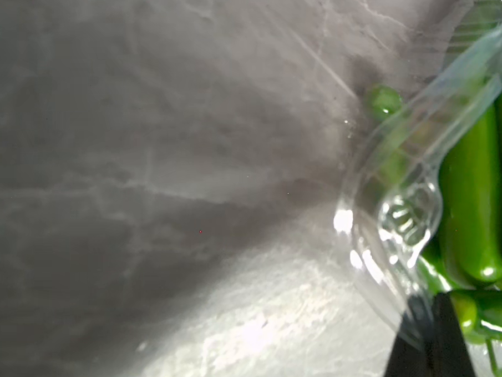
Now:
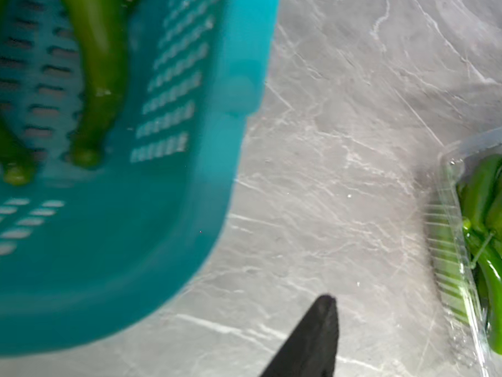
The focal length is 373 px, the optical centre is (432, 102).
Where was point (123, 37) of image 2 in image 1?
out of view
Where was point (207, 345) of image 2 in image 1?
out of view
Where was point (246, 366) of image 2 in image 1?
out of view
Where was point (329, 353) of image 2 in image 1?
on the gripper
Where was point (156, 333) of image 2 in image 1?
out of view
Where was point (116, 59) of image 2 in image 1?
out of view
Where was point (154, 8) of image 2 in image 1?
out of view
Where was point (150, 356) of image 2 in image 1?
out of view
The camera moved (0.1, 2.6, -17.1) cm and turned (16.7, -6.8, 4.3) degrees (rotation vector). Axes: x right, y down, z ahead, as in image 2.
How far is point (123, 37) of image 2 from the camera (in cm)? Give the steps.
Match in image 1: out of view, so can't triangulate
Depth ≈ 16.9 cm
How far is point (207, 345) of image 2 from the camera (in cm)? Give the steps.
Match in image 1: out of view, so can't triangulate
Depth ≈ 18.9 cm
